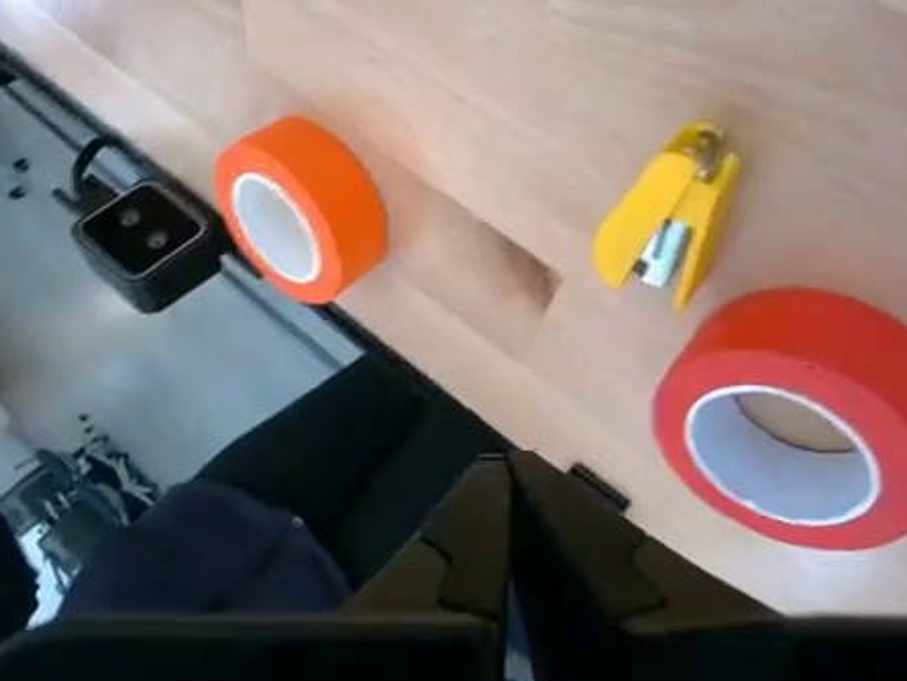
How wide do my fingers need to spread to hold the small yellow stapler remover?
about 2.2 cm
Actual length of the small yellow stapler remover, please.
about 3.5 cm
